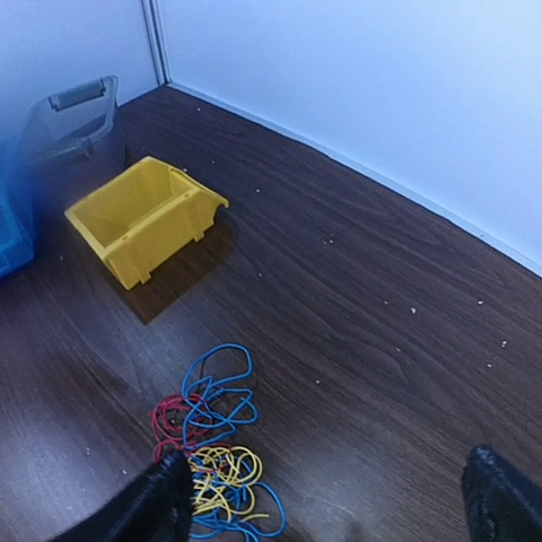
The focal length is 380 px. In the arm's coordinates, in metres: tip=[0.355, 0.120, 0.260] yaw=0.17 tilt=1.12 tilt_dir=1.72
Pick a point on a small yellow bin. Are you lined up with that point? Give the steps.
Small yellow bin: pixel (125, 239)
Where the gripper would land if lowered straight down: (318, 521)
Gap right in the image ≈ -0.211 m
Gap up in the image ≈ 0.251 m
Image right, in the arm's axes = (cos(yaw), sin(yaw)) = (cos(0.17), sin(0.17)) = (0.986, 0.169)
Image up, in the arm's axes = (-sin(yaw), cos(yaw)) = (-0.169, 0.986)
Move = gap right × image right + gap up × image up = -0.211 × (0.986, 0.169) + 0.251 × (-0.169, 0.986) = (-0.250, 0.212) m
New position = tip + move = (0.355, 0.120) + (-0.250, 0.212) = (0.105, 0.332) m
Length of the move = √((-0.250)² + 0.212²) = 0.328 m
Lined up (within 0.02 m)? 0.328 ≥ 0.02, so no
